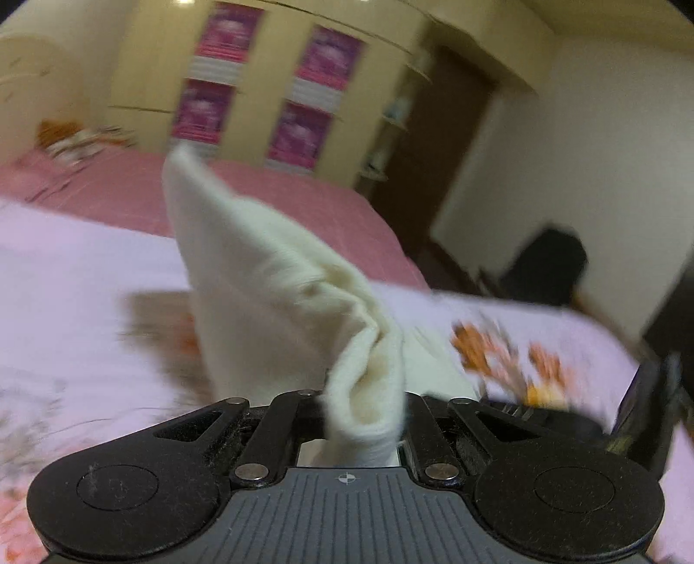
Order the spot at 483,260 and the spot at 567,284 by distance to the camera: which is closest? Tell me briefly. Answer: The spot at 567,284 is closer.
Order the spot at 543,68 and the spot at 435,461 by distance to the camera: which is closest? Tell me briefly. Answer: The spot at 435,461 is closer.
Order the spot at 421,156 and the spot at 581,264 by distance to the camera: which is closest? Tell me briefly. Answer: The spot at 581,264 is closer.
